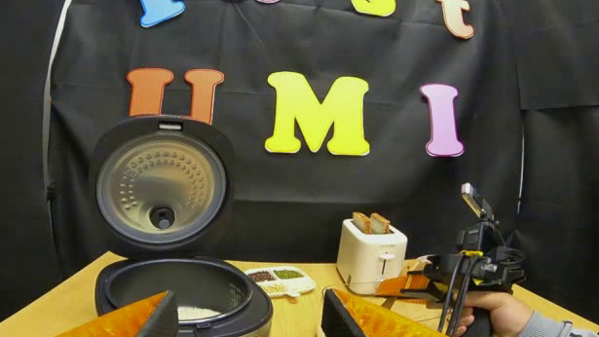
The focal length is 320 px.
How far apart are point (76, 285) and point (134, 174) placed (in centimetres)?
37.7

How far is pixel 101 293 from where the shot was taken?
296 millimetres

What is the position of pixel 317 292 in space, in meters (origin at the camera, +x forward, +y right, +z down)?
(0.654, 0.046, 0.318)

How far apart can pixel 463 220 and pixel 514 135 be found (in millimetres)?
424

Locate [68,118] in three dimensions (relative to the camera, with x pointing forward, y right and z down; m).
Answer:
(0.764, -0.714, -0.177)

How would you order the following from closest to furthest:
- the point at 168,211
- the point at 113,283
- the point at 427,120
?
the point at 113,283
the point at 168,211
the point at 427,120

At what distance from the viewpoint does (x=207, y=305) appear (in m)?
0.451

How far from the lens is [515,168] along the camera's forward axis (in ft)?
3.166

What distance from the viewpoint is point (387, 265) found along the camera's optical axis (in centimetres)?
61.7

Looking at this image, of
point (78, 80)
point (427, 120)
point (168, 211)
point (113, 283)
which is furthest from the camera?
point (427, 120)

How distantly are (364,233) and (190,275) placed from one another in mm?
397

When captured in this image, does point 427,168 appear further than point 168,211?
Yes

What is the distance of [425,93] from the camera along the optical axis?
998 millimetres

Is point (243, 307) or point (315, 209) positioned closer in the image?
point (243, 307)

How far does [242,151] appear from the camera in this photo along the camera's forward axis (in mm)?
901

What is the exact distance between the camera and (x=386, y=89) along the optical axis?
0.999 m

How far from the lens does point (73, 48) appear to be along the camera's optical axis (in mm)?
754

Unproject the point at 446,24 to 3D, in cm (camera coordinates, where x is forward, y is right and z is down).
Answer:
(101.6, 60.5, -63.4)

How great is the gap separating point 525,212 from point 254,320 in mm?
1056

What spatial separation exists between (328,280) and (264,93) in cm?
63.4

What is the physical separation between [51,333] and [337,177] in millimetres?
867

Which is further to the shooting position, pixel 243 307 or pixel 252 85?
pixel 252 85

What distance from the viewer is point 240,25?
89.3 centimetres
